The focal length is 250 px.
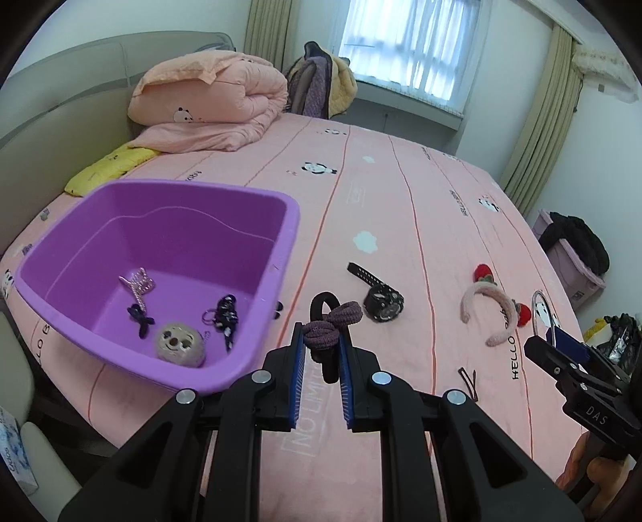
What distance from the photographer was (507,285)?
0.53 m

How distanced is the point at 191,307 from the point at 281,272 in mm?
250

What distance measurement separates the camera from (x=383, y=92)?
193.8cm

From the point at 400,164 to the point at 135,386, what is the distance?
117.4 centimetres

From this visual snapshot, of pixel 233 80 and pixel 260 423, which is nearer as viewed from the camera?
pixel 260 423

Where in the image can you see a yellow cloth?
[108,169]

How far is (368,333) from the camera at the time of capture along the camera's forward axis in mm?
387

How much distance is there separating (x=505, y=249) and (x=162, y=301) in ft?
3.10

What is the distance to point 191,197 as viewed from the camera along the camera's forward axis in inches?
12.02

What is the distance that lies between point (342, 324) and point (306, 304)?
30.1 cm

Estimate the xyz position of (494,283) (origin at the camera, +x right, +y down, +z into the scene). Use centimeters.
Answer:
(41.0, 3.5, 47.9)

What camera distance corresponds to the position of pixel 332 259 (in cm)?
49.9

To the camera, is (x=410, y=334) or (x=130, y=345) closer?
(x=130, y=345)

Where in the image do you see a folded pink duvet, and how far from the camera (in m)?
[209,109], 0.740 m

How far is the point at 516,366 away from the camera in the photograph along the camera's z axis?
1.185 ft

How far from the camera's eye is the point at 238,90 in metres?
0.72

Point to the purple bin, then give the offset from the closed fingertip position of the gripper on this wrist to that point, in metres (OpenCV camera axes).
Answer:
(289, 225), offset (-0.033, -0.080, 0.122)

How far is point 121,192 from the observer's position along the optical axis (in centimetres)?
29.5

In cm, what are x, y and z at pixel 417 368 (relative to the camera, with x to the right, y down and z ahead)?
(15.4, 16.0, 34.9)

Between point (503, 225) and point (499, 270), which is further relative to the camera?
point (503, 225)
